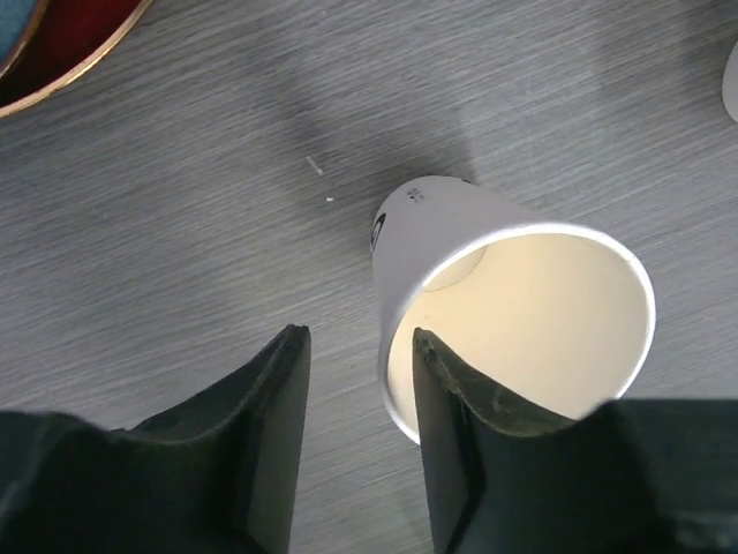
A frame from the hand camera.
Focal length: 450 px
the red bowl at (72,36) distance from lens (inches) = 6
